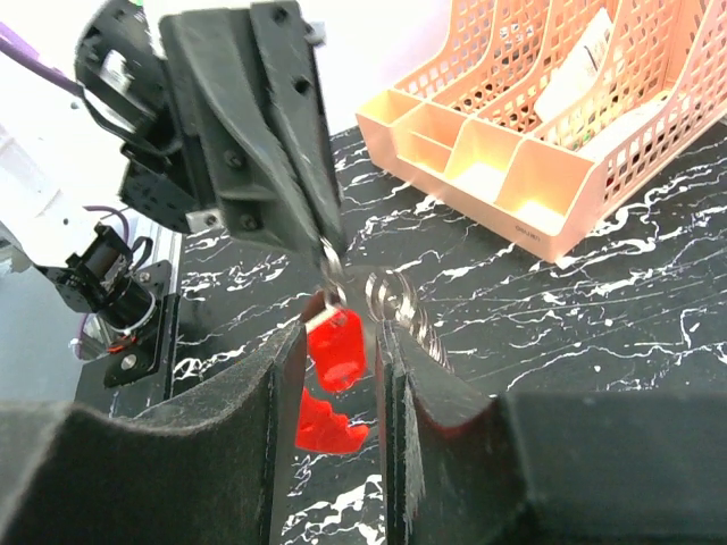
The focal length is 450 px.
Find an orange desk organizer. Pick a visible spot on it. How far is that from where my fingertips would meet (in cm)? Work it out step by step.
Where the fingertips would meet: pixel (339, 327), depth ~ 14.9 cm
Orange desk organizer: pixel (458, 131), depth ~ 53.8 cm
Ahead = object depth - fingertip depth = 53.8 - 14.9 = 38.9 cm
Right of the fingertips ~ 12.2 cm
Down from the fingertips ~ -19.2 cm
Total distance = sqrt(ahead**2 + right**2 + down**2) = sqrt(38.9**2 + 12.2**2 + (-19.2)**2) = 45.1 cm
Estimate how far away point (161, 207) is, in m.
0.320
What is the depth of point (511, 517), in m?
0.038
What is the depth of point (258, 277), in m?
0.579
